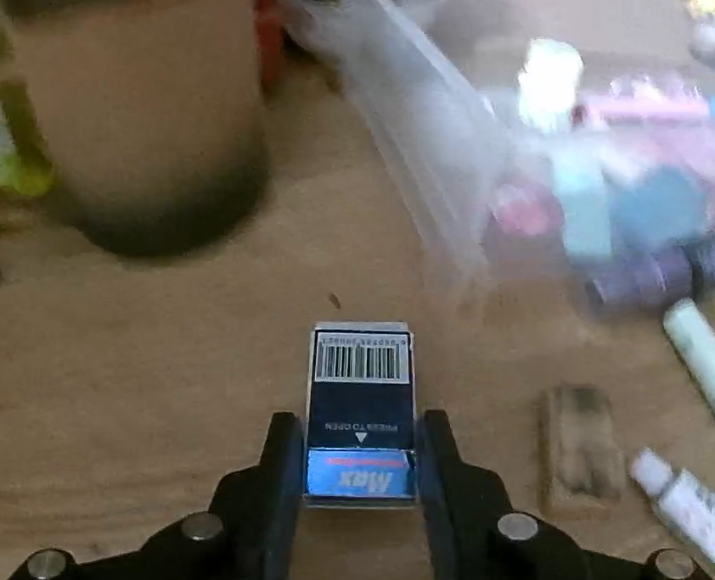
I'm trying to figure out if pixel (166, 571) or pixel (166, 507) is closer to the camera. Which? Looking at pixel (166, 571) and pixel (166, 507), the camera sits closer to pixel (166, 571).
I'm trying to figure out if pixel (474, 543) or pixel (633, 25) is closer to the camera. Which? Looking at pixel (474, 543) and pixel (633, 25), the camera sits closer to pixel (474, 543).
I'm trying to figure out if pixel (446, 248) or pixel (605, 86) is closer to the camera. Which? Looking at pixel (446, 248) and pixel (605, 86), the camera sits closer to pixel (446, 248).
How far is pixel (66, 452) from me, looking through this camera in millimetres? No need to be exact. Along the camera's viewing axis, pixel (66, 452) is 142 millimetres out.
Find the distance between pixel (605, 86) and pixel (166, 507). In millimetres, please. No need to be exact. Measured in 3D, the distance from pixel (605, 86) to pixel (166, 507) is 342 millimetres.
